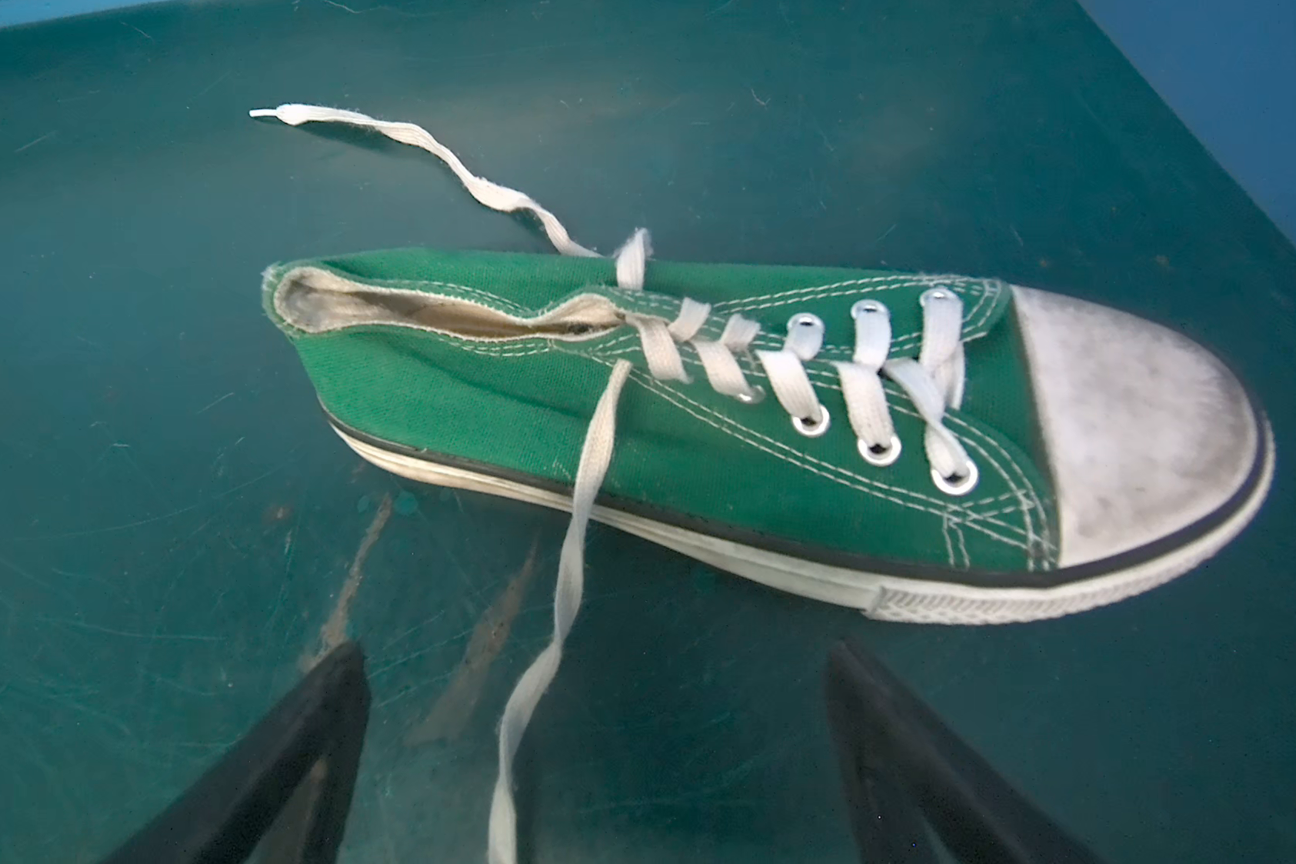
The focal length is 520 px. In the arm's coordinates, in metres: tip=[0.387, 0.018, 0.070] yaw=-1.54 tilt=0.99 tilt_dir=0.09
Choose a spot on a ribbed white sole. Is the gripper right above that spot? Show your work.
Ribbed white sole: pixel (884, 595)
Going straight down, the gripper lands at: (598, 676)
Error right in the image ~ 0.075 m
Error up in the image ~ 0.016 m
Image right, in the arm's axes = (cos(yaw), sin(yaw)) = (cos(-1.54), sin(-1.54)) = (0.031, -1.000)
Image up, in the arm's axes = (-sin(yaw), cos(yaw)) = (1.000, 0.031)
Move = error right * image right + error up * image up = 0.075 * (0.031, -1.000) + 0.016 * (1.000, 0.031) = (0.018, -0.075) m
Goal = tip + move = (0.387, 0.018) + (0.018, -0.075) = (0.405, -0.057) m
Length of the move = sqrt(0.018**2 + (-0.075)**2) = 0.077 m
Lined up (within 0.02 m)? 0.077 >= 0.02, so no
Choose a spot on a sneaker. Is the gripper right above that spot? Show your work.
Sneaker: pixel (941, 448)
Going straight down, the gripper lands at: (598, 676)
Error right in the image ~ 0.086 m
Error up in the image ~ 0.043 m
Image right, in the arm's axes = (cos(yaw), sin(yaw)) = (cos(-1.54), sin(-1.54)) = (0.031, -1.000)
Image up, in the arm's axes = (-sin(yaw), cos(yaw)) = (1.000, 0.031)
Move = error right * image right + error up * image up = 0.086 * (0.031, -1.000) + 0.043 * (1.000, 0.031) = (0.046, -0.085) m
Goal = tip + move = (0.387, 0.018) + (0.046, -0.085) = (0.433, -0.067) m
Length of the move = sqrt(0.046**2 + (-0.085)**2) = 0.097 m
Lined up (within 0.02 m)? 0.097 >= 0.02, so no
